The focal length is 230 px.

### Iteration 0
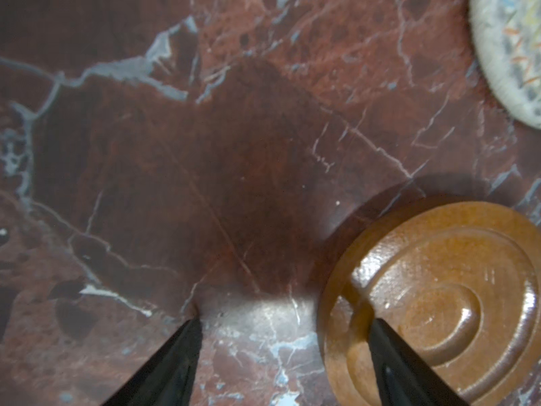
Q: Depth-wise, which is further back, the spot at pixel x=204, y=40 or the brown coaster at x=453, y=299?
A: The brown coaster at x=453, y=299.
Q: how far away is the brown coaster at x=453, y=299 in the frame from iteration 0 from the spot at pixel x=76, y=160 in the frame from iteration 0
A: ~15.9 cm.

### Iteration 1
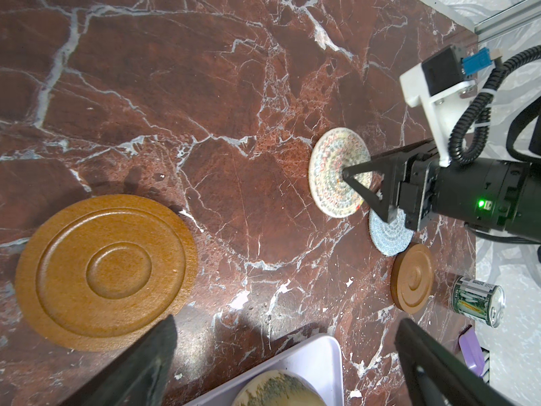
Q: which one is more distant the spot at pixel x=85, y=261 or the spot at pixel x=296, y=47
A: The spot at pixel x=296, y=47.
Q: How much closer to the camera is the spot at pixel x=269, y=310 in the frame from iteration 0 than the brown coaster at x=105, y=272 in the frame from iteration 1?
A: 8.1 cm.
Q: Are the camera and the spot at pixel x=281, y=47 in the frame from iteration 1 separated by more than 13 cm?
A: Yes.

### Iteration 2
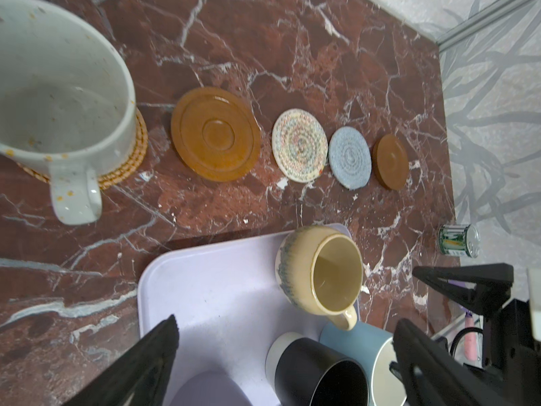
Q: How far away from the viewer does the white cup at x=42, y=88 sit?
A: ~20.2 cm.
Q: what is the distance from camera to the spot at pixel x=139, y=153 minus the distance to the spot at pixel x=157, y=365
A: ~16.3 cm.
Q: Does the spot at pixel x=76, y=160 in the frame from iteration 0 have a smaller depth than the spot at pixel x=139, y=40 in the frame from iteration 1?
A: Yes.

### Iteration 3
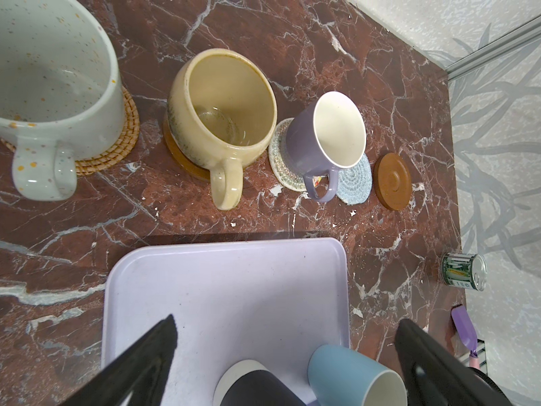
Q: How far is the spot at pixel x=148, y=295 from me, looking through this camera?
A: ~24.2 cm.
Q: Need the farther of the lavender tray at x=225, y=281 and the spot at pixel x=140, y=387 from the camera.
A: The lavender tray at x=225, y=281.
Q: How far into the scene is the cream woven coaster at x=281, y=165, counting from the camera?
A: ~32.9 cm.
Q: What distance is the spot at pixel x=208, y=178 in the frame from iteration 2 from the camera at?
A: ~28.3 cm.
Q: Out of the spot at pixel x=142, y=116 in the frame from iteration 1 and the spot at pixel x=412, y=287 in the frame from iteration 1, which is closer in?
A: The spot at pixel x=142, y=116 in the frame from iteration 1.
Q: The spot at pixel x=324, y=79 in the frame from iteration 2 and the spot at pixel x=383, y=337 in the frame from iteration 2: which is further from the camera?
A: The spot at pixel x=324, y=79 in the frame from iteration 2.
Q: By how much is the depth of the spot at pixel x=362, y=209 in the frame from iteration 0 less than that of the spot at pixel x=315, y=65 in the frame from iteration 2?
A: 29.3 cm.
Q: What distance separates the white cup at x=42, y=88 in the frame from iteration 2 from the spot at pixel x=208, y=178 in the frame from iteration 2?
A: ~15.3 cm.
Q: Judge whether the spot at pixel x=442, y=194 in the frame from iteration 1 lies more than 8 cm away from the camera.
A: Yes.
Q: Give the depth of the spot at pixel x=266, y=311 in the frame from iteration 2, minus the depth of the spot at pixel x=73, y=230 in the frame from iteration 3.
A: 8.3 cm.
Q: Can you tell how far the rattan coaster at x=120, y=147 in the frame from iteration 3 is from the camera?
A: ~24.0 cm.
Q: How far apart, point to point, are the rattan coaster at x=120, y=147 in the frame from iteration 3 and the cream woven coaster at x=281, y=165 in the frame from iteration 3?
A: ~19.0 cm.
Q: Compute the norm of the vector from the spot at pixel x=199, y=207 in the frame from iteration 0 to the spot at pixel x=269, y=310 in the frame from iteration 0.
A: ~5.0 cm.
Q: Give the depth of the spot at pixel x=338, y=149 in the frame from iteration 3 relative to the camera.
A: ~32.4 cm.
